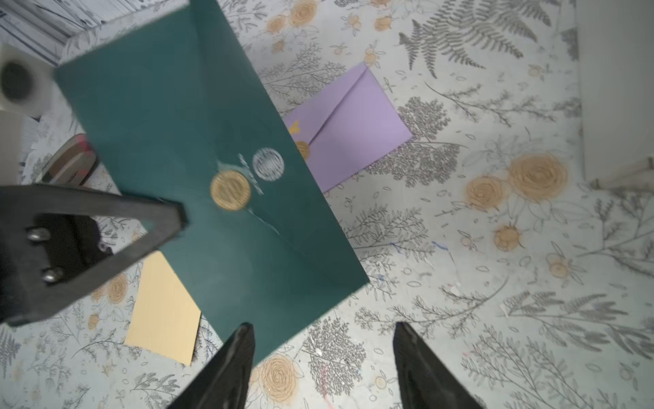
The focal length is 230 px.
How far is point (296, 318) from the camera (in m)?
0.157
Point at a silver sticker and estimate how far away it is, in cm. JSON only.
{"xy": [268, 164], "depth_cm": 15.3}
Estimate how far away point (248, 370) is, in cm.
8.9
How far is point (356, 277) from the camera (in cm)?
15.8
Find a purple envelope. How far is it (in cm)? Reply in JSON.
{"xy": [354, 134], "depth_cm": 25.1}
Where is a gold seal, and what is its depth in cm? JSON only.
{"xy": [231, 190], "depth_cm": 15.1}
